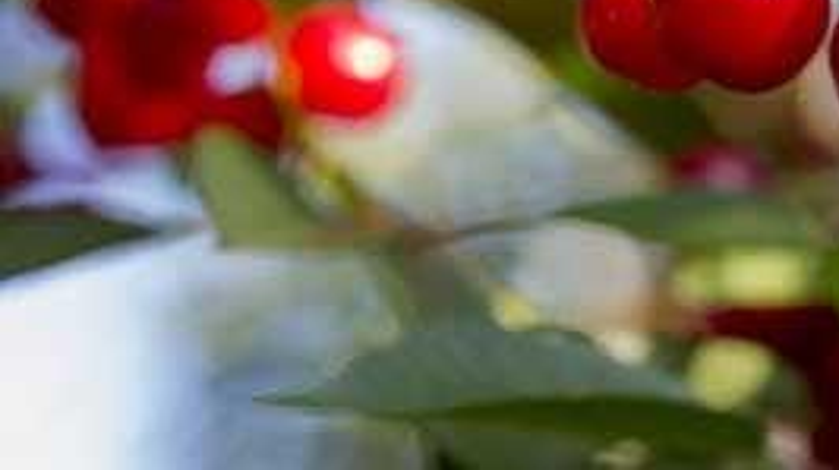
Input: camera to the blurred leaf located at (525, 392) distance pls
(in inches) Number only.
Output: 19.4
